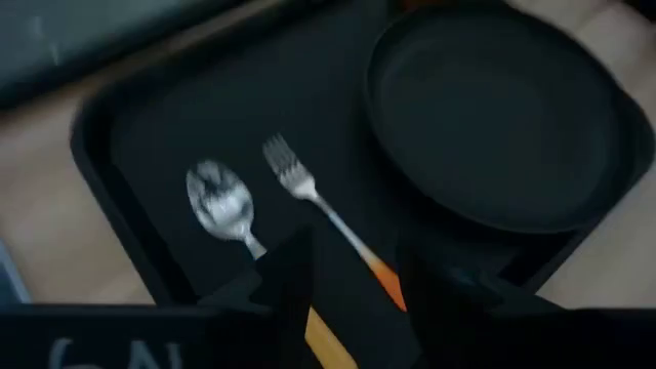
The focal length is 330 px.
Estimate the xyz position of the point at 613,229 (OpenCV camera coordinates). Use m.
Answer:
(0.253, 0.037, 0.293)

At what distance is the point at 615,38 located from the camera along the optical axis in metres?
0.391

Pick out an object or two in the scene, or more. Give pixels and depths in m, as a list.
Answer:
- spoon (219, 200): 0.255 m

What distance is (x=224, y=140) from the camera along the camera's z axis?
0.906 ft

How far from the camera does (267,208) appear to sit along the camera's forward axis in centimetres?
25.9

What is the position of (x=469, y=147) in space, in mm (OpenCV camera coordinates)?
(129, -38, 306)

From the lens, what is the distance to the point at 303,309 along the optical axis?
86 mm

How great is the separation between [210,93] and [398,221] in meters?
0.197

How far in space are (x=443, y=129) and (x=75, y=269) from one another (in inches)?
12.32

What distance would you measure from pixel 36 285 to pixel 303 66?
0.268m

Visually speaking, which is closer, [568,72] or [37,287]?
[37,287]

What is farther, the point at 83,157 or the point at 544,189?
the point at 544,189

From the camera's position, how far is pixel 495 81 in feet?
1.118

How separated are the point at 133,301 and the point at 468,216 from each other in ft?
0.797

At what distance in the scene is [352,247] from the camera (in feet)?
0.839

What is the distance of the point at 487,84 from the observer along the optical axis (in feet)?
1.109

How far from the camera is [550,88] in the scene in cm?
34.7

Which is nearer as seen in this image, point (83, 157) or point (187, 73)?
point (83, 157)
